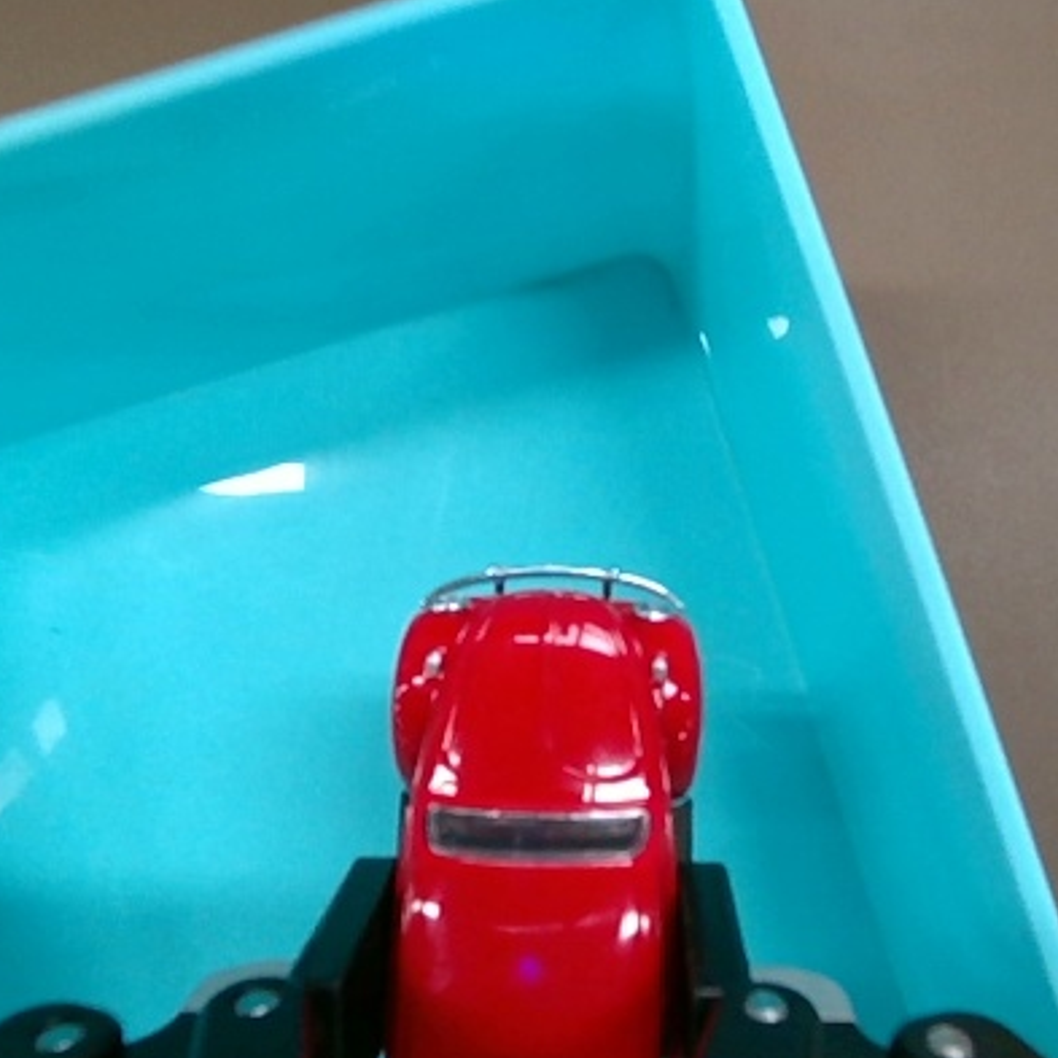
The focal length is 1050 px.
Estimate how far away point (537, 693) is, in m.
0.142
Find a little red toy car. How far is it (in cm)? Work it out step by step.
Pixel: (547, 679)
Edge pixels: (401, 871), (677, 886)
Size in pixels = √((677 - 401)² + (886 - 871)²) = 276 px
True size ≈ 3.6 cm
Distance = focal length × true size / size in pixels = 1050 × 3.6 / 276 = 13.7 cm
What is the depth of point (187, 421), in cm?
26.3
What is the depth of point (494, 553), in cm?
25.6
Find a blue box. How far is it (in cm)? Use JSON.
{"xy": [149, 378], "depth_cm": 25.0}
